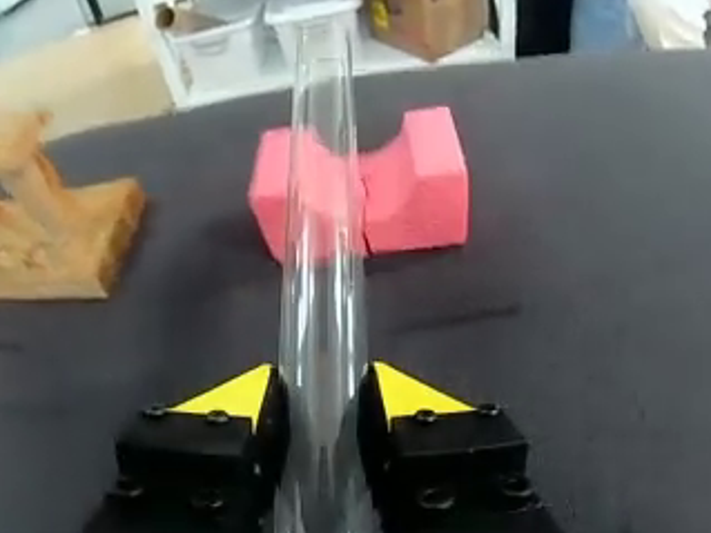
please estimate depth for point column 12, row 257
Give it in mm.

202

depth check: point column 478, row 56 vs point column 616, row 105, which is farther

point column 478, row 56

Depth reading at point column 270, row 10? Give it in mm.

1314

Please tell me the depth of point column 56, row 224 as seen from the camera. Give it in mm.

182

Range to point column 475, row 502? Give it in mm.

71

